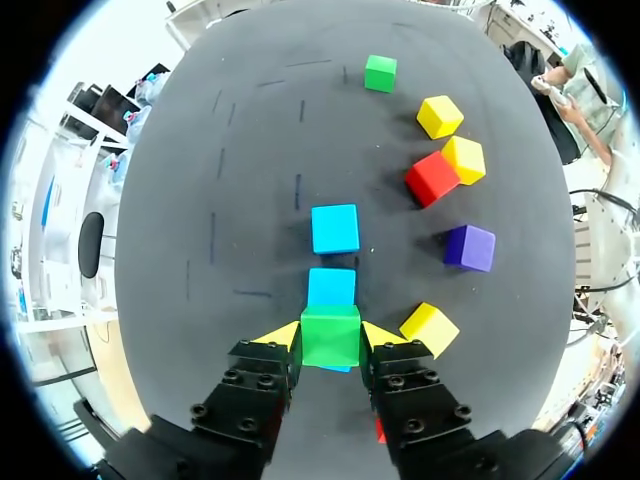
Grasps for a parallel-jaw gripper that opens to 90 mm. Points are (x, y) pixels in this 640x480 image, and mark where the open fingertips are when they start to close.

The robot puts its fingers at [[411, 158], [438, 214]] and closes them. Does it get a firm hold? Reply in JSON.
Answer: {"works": true}

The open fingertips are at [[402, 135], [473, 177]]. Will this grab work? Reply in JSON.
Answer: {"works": false, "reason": "slips"}

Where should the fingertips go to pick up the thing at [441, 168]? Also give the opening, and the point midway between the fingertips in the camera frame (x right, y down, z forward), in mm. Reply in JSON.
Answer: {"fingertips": [[407, 157], [448, 212]], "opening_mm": 58, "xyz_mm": [82, -51, 157]}

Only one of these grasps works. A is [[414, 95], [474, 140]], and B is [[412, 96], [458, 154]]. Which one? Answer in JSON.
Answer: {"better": "A", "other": "blocked"}

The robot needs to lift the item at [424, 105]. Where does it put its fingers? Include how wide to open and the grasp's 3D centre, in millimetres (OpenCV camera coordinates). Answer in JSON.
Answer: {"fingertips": [[404, 116], [465, 136]], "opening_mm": 67, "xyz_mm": [104, -116, 161]}

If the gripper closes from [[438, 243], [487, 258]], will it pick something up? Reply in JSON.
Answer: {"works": true}

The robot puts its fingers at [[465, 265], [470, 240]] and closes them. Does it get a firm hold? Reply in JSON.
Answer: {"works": false, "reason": "too_narrow"}

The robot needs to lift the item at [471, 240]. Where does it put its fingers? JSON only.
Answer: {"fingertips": [[461, 282], [470, 222]]}

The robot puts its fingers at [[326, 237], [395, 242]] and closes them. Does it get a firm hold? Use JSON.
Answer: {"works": false, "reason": "finger_hits_object"}

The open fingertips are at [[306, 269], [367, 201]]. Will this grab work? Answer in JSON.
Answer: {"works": true}

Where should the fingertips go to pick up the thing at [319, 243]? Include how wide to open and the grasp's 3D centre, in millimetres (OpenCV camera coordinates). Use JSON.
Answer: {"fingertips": [[302, 236], [371, 230]], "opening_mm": 53, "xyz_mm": [5, -9, 160]}

